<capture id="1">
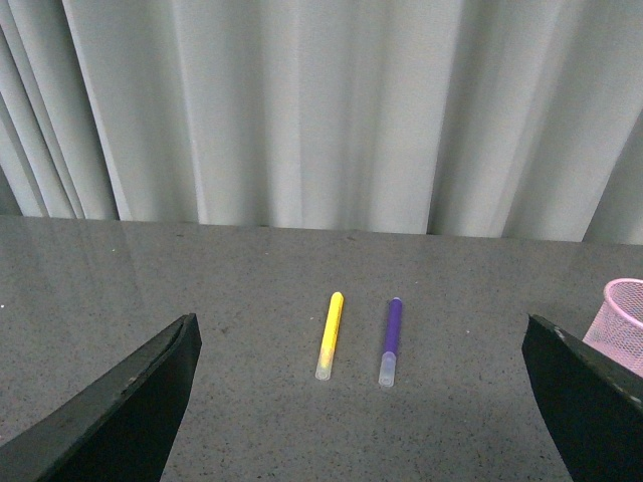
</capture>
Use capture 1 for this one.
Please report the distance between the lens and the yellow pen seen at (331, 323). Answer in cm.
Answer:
Approximately 46.9 centimetres.
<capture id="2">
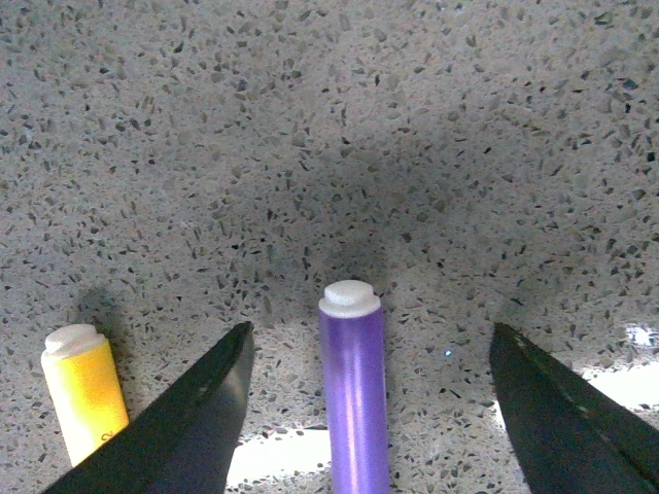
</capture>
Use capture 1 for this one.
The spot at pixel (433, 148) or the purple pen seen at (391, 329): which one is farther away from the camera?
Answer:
The spot at pixel (433, 148).
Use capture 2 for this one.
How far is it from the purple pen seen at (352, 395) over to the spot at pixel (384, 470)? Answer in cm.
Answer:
Approximately 2.3 centimetres.
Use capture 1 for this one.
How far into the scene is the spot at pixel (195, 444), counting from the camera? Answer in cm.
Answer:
Approximately 34.9 centimetres.
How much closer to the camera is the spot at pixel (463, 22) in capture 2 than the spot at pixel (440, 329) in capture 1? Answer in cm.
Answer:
39.3 centimetres.
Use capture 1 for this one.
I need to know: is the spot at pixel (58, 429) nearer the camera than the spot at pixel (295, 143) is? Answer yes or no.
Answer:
Yes.
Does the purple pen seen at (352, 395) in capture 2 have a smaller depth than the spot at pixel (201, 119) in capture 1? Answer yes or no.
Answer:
Yes.
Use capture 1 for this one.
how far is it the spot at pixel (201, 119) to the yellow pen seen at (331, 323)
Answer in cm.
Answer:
Approximately 35.3 centimetres.
